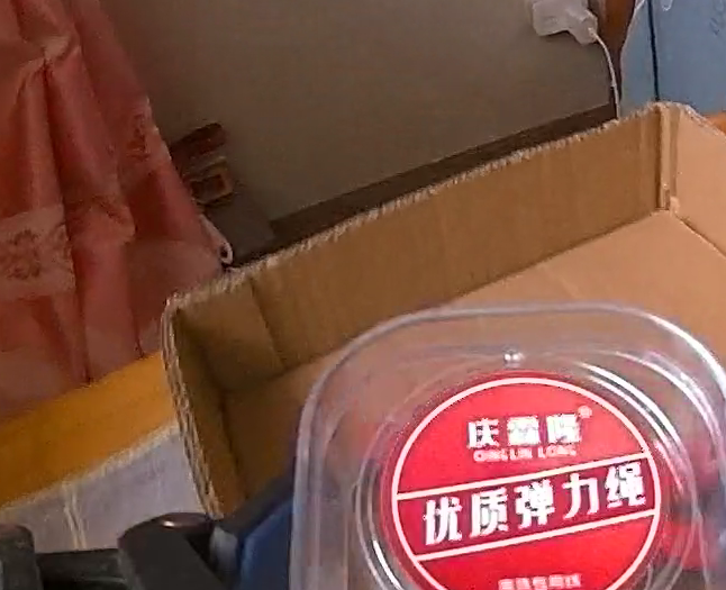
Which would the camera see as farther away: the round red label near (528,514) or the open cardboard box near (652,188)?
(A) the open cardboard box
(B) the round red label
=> A
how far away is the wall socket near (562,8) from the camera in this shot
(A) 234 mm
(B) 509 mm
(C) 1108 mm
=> C
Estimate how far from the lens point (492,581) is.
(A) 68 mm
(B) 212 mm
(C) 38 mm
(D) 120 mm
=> D
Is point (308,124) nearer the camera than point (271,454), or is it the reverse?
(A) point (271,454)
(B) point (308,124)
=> A
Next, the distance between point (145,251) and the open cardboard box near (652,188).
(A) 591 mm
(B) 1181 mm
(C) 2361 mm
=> A
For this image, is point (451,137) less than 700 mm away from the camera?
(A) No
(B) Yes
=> A
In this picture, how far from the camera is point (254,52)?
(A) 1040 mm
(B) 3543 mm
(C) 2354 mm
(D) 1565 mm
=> A
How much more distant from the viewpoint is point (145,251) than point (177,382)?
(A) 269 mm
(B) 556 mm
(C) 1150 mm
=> B
